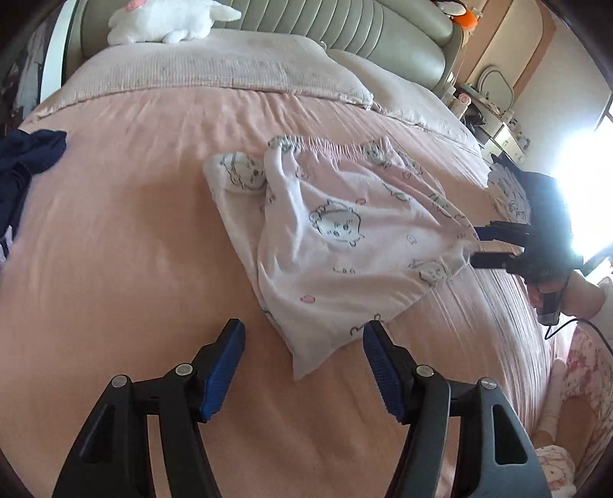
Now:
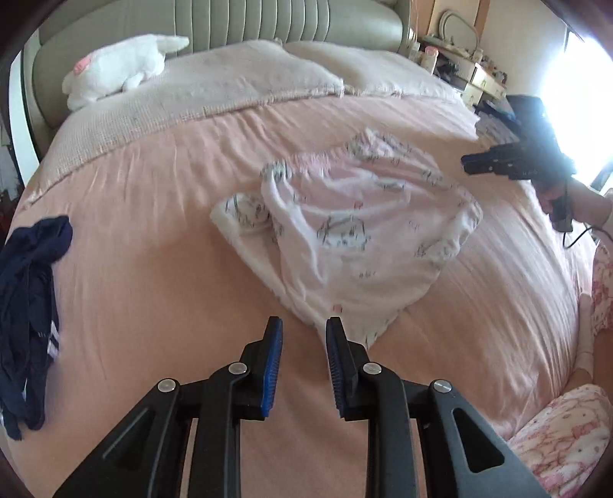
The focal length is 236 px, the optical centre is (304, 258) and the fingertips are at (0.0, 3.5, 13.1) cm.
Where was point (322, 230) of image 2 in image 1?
[316, 212]
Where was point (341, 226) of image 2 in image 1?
[337, 215]
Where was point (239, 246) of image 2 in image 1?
[221, 199]
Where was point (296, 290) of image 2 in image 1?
[267, 267]
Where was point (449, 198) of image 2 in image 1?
[451, 227]
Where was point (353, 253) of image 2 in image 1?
[342, 244]
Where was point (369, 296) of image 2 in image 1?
[348, 295]
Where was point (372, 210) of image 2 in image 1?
[373, 210]
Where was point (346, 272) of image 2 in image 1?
[329, 262]
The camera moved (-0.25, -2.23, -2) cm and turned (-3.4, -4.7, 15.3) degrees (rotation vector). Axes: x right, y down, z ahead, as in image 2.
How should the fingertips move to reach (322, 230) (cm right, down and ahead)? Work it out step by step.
In image 1: (316, 212)
Lens distortion: small
With the camera's turn undone = (316, 212) rotated by (3.4, 4.7, -15.3) degrees = (321, 193)
Disparity in y = 193 - 230 = -37 px
Pixels from centre = 193 - 258 = -65 px
Depth = (focal length · move down - pixels from centre · move ahead) / disparity = (236 · (-2.23) - (-65) · (-2)) / (-37) = (-526.28 - 130) / (-37) = -656.28 / (-37) = 17.7 cm
Right of the camera = (x - centre x) · depth / focal length = (322 - 304) · 17.7 / 236 = 1.3 cm
Down from the camera = (y - centre y) · depth / focal length = (230 - 258) · 17.7 / 236 = -2.1 cm
Offset = (right, down, depth) - fingertips = (1.3, -2.1, 17.7) - (0.0, 3.5, 13.1) = (1.3, -5.6, 4.6) cm
Would the fingertips close on that exact spot? no
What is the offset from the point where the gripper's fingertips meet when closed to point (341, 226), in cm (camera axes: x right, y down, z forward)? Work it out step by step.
In image 1: (337, 215)
Lens distortion: small
With the camera's turn undone = (337, 215) rotated by (3.4, 4.7, -15.3) degrees = (343, 190)
Disparity in y = 190 - 226 = -36 px
Pixels from centre = 190 - 258 = -68 px
Depth = (focal length · move down - pixels from centre · move ahead) / disparity = (236 · (-2.23) - (-68) · (-2)) / (-36) = (-526.28 - 136) / (-36) = -662.28 / (-36) = 18.4 cm
Right of the camera = (x - centre x) · depth / focal length = (341 - 304) · 18.4 / 236 = 2.9 cm
Down from the camera = (y - centre y) · depth / focal length = (226 - 258) · 18.4 / 236 = -2.5 cm
Offset = (right, down, depth) - fingertips = (2.9, -2.5, 18.4) - (0.0, 3.5, 13.1) = (2.9, -6.0, 5.3) cm
Would the fingertips close on that exact spot? no
